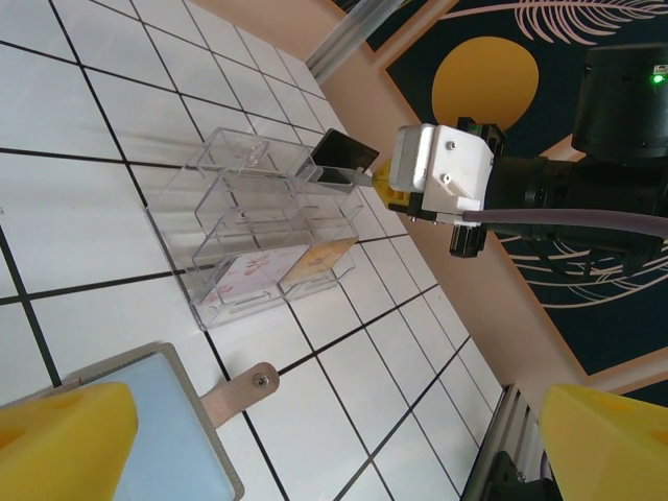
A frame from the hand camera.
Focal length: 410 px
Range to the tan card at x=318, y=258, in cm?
39.0 centimeters
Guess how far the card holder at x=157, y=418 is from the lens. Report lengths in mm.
224 millimeters
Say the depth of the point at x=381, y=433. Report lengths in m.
0.379 meters
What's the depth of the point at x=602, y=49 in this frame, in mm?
236 millimeters
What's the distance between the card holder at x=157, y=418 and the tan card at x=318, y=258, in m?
0.204 meters
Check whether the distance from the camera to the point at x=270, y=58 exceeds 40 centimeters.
yep
